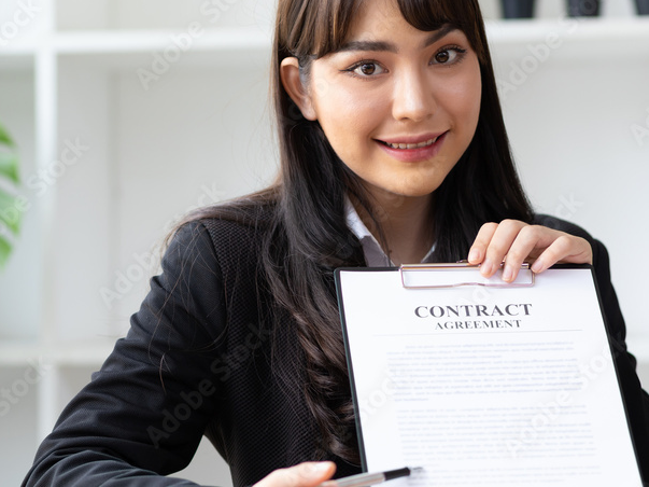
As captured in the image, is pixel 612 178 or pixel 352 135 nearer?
pixel 352 135

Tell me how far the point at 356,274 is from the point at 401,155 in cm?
33

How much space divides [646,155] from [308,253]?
57.1 inches

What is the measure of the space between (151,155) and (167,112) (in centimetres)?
12

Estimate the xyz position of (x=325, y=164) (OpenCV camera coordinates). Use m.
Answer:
(0.00, -0.12, 1.49)

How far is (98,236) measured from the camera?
8.17 ft

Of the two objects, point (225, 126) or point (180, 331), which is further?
point (225, 126)

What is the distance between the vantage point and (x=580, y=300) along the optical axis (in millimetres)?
1059

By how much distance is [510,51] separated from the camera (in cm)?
234

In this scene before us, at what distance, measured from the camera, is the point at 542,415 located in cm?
99

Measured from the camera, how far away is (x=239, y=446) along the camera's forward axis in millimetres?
1351

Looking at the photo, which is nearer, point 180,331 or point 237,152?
point 180,331

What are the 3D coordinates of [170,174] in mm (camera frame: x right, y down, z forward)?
(-410, -185, 2643)

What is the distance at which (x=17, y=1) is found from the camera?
266 centimetres

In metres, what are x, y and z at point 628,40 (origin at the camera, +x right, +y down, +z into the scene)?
(0.66, -0.44, 2.23)

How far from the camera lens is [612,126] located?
255 cm

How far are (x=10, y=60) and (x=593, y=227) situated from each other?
1.50 meters

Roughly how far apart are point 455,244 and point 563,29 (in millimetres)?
903

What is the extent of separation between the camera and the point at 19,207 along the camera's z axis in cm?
221

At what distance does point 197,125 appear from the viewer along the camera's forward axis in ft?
8.69

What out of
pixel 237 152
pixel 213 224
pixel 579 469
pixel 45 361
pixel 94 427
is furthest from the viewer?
pixel 237 152

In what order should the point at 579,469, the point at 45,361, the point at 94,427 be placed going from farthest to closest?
the point at 45,361 > the point at 94,427 > the point at 579,469

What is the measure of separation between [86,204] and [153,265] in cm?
25
